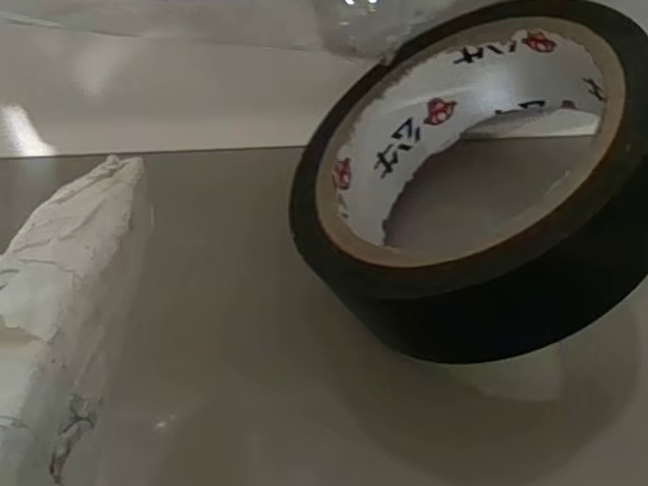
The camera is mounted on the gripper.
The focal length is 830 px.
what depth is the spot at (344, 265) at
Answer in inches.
That's 5.5in.
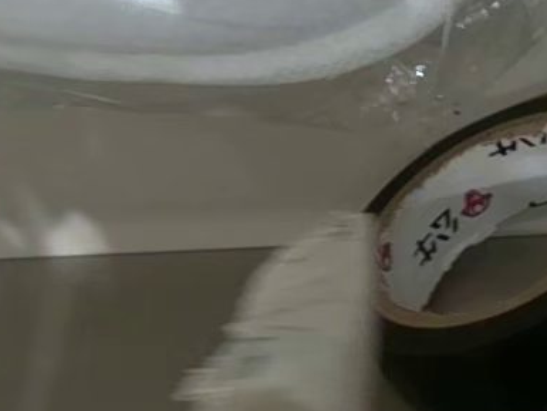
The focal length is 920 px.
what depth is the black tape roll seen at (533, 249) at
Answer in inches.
That's 7.9in.
